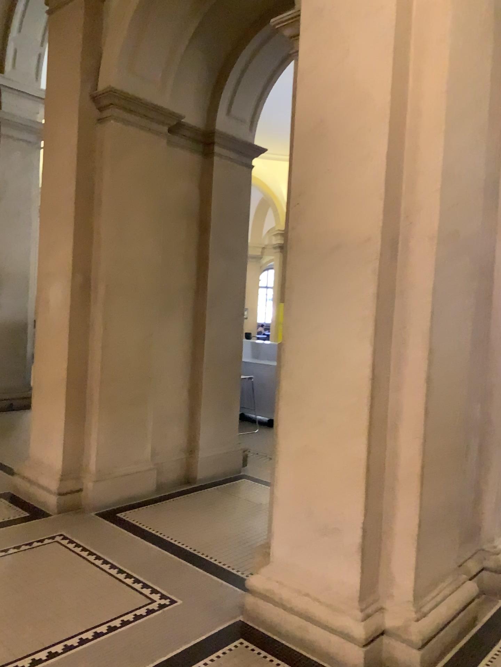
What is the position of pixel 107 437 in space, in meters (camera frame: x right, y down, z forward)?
(-1.12, 0.88, 4.39)

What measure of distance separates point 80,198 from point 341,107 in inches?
96.0

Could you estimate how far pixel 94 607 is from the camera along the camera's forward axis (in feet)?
9.50

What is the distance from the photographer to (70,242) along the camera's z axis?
4332 millimetres

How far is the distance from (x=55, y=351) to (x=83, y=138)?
66.5 inches

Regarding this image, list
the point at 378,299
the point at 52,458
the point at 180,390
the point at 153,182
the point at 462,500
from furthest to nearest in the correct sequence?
the point at 180,390 > the point at 153,182 > the point at 52,458 > the point at 462,500 > the point at 378,299

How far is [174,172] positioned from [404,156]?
8.91ft

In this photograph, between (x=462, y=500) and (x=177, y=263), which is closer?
(x=462, y=500)

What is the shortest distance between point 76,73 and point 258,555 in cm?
378

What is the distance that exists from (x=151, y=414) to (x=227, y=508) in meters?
1.00

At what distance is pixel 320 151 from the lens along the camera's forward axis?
2746mm

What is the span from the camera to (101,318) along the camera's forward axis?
4301 millimetres

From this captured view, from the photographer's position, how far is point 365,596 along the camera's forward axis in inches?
102

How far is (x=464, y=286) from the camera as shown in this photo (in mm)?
2838

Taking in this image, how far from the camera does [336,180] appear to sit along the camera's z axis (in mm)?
2676

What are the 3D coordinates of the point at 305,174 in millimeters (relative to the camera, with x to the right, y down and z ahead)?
(281, -763, 2807)

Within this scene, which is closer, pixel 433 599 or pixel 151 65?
pixel 433 599

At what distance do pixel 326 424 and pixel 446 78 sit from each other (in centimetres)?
171

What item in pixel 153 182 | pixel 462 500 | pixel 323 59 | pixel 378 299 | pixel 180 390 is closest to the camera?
pixel 378 299

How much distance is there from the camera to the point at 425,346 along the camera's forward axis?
8.40 feet

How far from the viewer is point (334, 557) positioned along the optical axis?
2.64m

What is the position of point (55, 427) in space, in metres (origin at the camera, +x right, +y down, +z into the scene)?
(-1.52, 0.79, 4.35)

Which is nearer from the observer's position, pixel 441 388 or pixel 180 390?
pixel 441 388
